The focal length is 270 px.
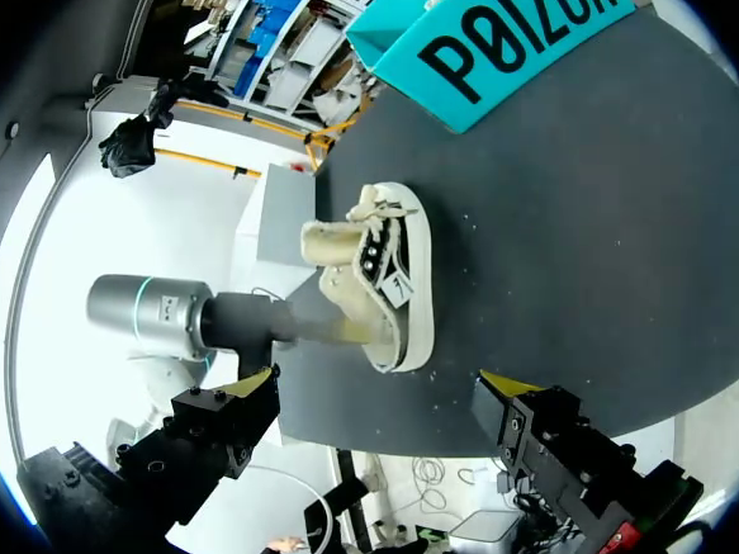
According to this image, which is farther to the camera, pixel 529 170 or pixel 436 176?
pixel 436 176

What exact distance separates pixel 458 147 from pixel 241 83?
2.306m

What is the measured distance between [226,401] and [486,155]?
0.337 m

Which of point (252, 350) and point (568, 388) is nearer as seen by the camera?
point (568, 388)

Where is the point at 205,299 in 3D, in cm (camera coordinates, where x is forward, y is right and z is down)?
(26.1, -18.4, 2.4)

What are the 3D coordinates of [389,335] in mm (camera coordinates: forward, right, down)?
(297, 23, 66)

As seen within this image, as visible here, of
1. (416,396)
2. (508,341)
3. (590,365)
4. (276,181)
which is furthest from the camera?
(276,181)

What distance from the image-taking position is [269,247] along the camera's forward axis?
1.778 ft

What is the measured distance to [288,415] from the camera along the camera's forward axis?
0.641 metres

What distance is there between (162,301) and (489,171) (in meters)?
0.397

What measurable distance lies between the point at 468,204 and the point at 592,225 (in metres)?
0.150

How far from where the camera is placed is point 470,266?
281mm

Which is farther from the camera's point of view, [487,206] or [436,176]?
[436,176]

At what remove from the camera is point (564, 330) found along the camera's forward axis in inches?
7.35

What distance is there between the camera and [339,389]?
45.2 cm

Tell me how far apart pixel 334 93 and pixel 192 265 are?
186.0cm

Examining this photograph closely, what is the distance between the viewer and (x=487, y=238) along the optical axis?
26.9cm

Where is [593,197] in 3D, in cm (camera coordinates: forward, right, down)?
(17.3, 20.4, -7.5)

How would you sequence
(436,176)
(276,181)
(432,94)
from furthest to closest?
(276,181) → (436,176) → (432,94)

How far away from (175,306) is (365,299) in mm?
218

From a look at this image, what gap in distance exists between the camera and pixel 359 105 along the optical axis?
206.1 cm

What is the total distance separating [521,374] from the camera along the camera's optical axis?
0.696ft

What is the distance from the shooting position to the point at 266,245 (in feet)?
1.769
